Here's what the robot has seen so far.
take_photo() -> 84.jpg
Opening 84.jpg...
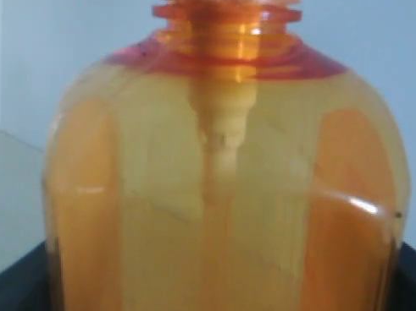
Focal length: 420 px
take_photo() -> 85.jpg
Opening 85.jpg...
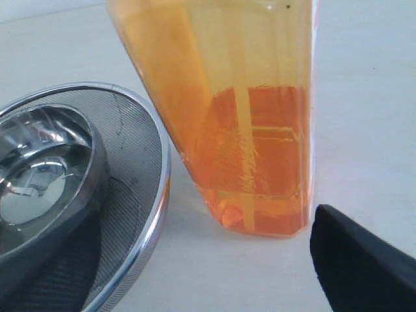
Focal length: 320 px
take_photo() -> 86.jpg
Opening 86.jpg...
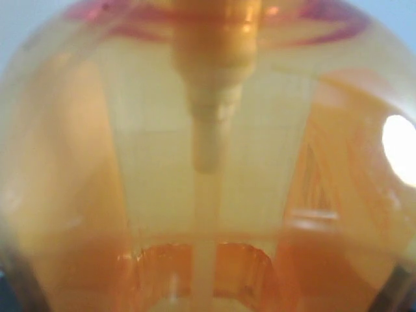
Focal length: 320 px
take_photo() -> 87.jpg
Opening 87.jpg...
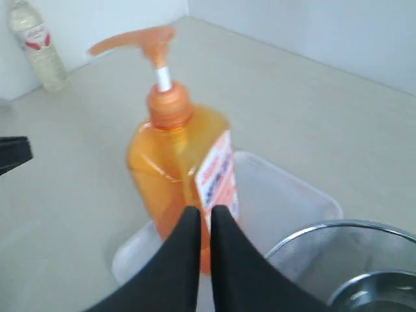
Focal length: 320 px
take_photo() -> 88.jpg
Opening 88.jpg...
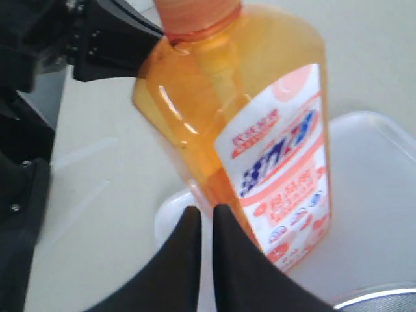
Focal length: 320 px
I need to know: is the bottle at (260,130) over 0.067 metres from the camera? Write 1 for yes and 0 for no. 1
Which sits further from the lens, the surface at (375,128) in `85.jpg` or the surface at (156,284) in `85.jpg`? surface at (375,128) in `85.jpg`
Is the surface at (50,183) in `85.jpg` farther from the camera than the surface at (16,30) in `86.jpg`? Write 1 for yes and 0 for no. 0
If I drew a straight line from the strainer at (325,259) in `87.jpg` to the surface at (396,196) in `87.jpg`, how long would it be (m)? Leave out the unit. 0.157
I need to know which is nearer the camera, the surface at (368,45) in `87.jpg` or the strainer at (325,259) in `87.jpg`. strainer at (325,259) in `87.jpg`
